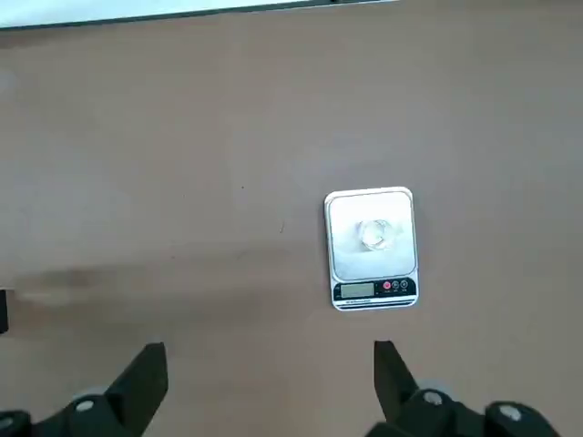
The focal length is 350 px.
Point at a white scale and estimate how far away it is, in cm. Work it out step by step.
Position in the image: (369, 222)
Edge pixels: (367, 190), (376, 308)
Size in the image = √((376 − 367)² + (308 − 190)²) = 118 px
Real size ≈ 20.1 cm
Depth = focal length × real size / size in the image = 350 × 20.1 / 118 = 59.6 cm
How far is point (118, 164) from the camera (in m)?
0.614
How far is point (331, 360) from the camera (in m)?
0.619
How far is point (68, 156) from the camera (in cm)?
61.5
